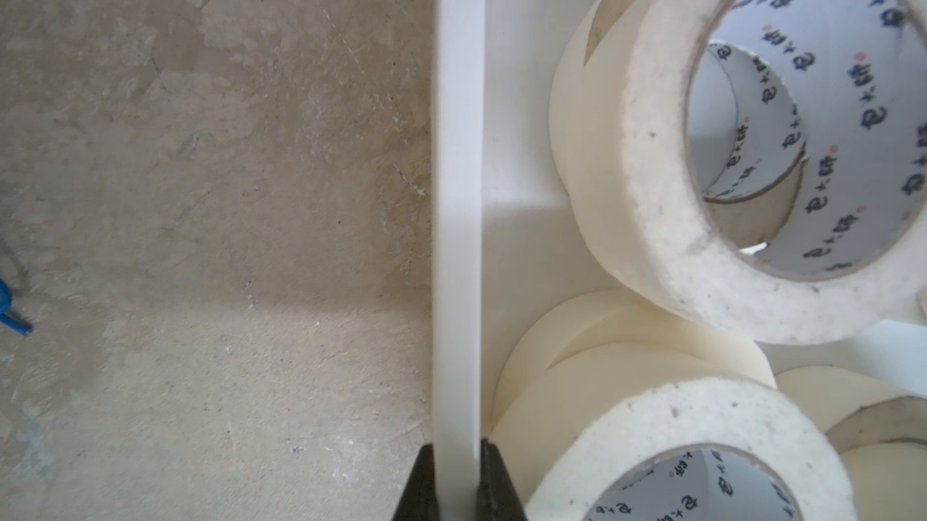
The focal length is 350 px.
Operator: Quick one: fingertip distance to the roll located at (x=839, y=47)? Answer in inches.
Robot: 7 inches
